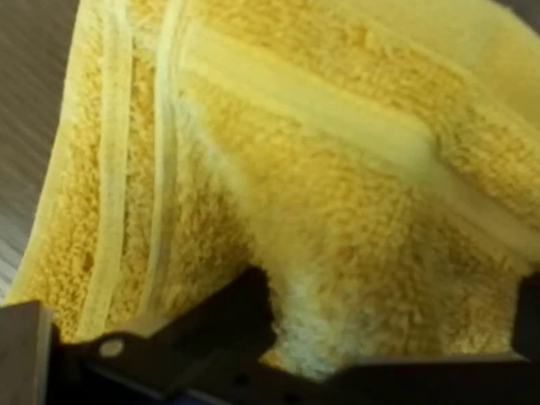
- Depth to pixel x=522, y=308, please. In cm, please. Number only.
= 12.3
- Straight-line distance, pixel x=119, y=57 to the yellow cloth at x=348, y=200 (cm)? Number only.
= 7.0
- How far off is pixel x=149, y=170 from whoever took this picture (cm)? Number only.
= 13.5
